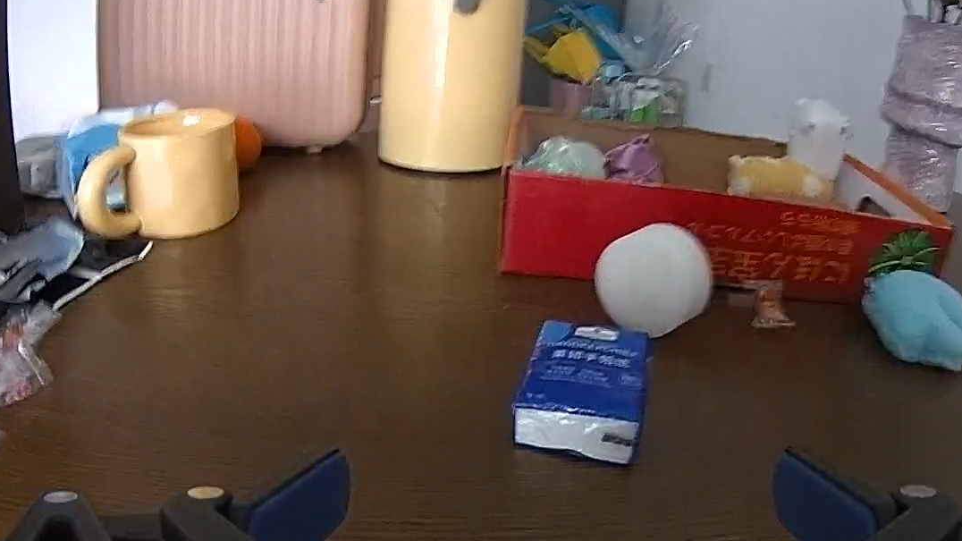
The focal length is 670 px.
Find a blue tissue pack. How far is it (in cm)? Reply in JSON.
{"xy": [579, 401], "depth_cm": 27.5}
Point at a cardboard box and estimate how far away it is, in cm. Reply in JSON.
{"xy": [823, 249], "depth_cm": 43.5}
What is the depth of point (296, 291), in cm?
38.5
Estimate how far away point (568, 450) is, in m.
0.277
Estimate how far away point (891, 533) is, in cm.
7.8
